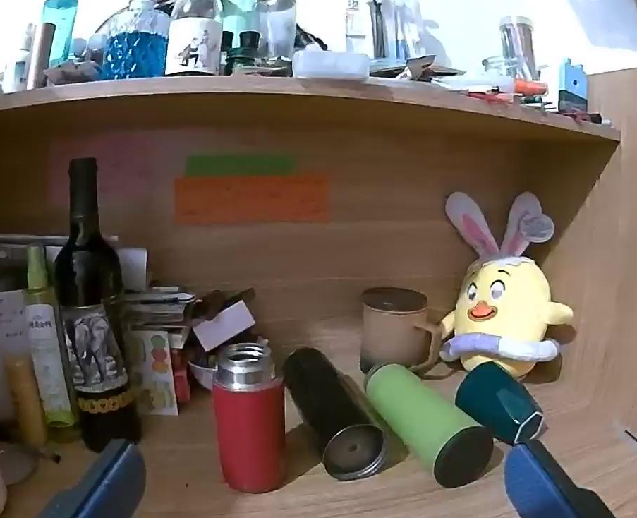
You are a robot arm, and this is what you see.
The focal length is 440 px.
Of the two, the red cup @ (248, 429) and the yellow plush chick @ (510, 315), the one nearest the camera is the red cup.
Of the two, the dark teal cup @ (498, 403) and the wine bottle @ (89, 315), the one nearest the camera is the wine bottle.
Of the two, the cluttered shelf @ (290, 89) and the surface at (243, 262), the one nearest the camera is the cluttered shelf @ (290, 89).
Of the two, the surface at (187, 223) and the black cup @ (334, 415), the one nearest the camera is the black cup @ (334, 415).
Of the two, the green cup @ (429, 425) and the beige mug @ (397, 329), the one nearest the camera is the green cup.
